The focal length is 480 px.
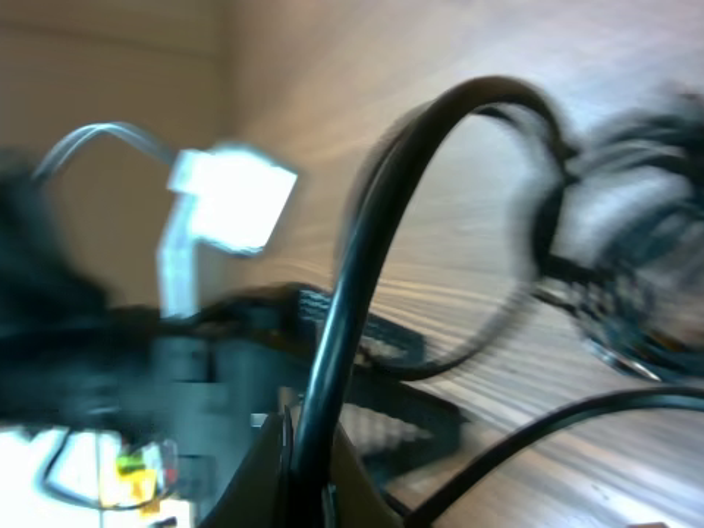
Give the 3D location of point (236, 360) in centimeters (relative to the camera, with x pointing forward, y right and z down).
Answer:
(13.6, -3.4, 2.8)

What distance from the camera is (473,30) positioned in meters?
0.366

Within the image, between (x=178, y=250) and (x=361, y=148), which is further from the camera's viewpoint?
(x=361, y=148)

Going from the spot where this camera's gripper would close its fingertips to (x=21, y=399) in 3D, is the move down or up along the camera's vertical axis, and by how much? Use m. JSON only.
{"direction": "down", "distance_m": 0.021}

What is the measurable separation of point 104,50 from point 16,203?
2.564 ft

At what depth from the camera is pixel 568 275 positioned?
1.015 ft

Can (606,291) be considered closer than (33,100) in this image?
Yes

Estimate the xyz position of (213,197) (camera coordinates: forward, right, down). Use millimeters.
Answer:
(177, -53, -25)

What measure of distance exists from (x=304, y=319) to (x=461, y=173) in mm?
200

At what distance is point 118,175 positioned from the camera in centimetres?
81.0

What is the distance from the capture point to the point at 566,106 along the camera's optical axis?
1.001 feet

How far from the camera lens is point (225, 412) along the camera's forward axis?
14.0 centimetres

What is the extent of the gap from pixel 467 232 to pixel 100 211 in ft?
2.226

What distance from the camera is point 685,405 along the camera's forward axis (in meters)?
0.260

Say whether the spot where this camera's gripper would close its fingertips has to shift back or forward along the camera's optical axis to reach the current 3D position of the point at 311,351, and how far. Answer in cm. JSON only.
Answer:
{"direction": "forward", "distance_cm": 5.4}

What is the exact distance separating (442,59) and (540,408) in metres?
0.276

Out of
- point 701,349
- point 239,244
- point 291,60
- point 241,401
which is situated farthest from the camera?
point 291,60

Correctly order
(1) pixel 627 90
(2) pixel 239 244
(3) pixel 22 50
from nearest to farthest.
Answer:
(2) pixel 239 244
(1) pixel 627 90
(3) pixel 22 50

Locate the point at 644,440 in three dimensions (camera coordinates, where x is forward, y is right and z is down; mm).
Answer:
(277, 160, 97)

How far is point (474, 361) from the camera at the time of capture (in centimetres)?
38.1

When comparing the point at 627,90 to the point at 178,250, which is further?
the point at 627,90

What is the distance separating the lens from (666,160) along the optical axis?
260 mm

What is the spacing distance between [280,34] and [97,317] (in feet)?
1.908

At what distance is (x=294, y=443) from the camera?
7.1 cm

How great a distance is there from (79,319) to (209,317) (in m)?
0.059

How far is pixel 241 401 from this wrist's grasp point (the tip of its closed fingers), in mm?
49

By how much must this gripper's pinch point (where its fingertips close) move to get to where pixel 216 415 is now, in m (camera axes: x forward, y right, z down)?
(0.047, -0.032, 0.012)
